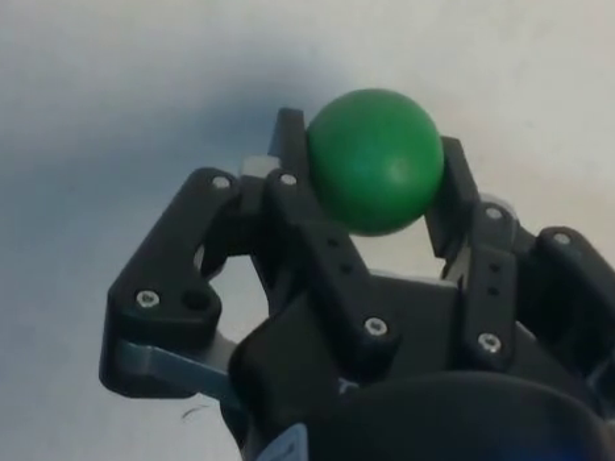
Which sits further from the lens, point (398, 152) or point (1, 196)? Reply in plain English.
Point (1, 196) is the farther one.
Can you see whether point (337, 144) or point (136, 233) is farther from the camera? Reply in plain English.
Point (136, 233) is farther.
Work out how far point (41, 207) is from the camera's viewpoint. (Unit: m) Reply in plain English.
That's 0.311 m.
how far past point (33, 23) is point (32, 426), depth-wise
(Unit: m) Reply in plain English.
By about 0.110 m.
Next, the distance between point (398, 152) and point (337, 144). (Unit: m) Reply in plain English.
~0.016 m
